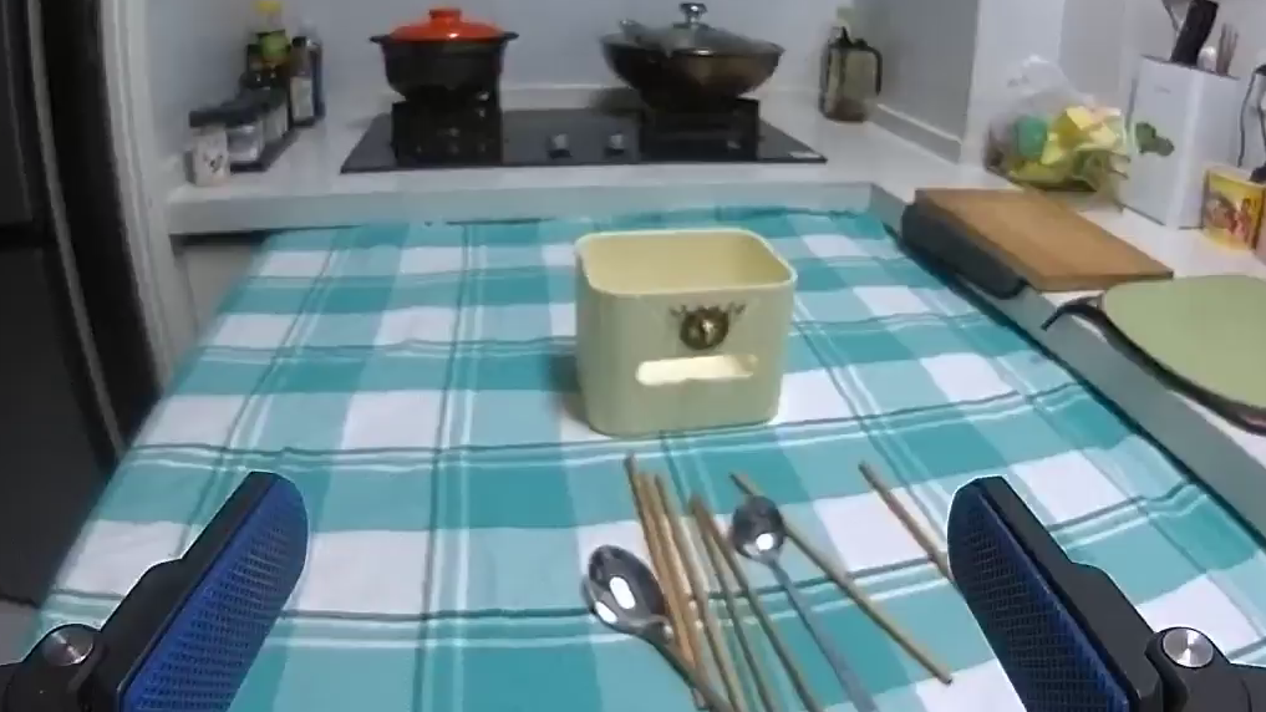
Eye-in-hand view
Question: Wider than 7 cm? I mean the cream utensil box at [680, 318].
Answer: Yes

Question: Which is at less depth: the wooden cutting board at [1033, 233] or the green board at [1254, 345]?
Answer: The green board

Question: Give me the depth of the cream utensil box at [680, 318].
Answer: About 56.0 cm

